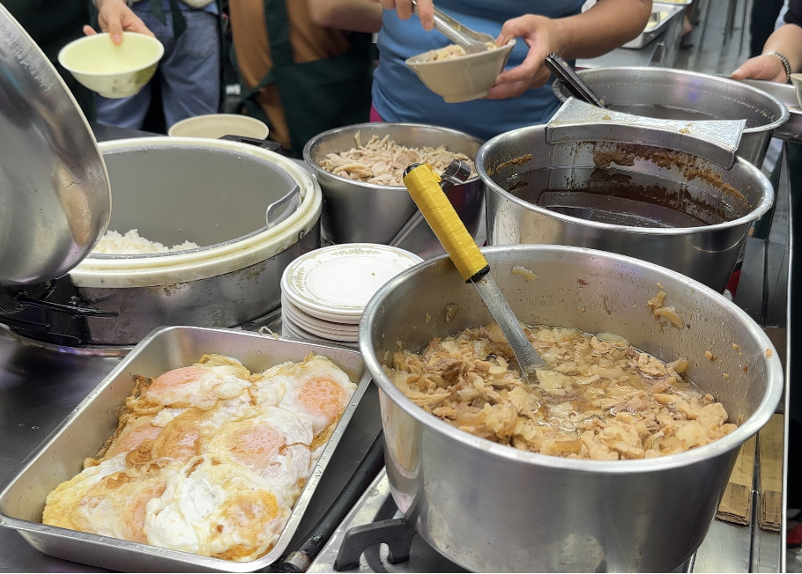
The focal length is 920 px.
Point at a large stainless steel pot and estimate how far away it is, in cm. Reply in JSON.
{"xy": [616, 184], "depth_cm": 104.1}
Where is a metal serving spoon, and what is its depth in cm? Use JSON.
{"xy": [469, 257], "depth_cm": 78.1}
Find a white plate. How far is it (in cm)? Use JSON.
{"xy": [343, 278], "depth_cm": 100.9}
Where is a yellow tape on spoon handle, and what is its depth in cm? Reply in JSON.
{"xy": [444, 221], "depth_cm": 77.5}
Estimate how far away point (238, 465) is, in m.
0.810
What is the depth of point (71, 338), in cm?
101.7
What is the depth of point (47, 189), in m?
0.728
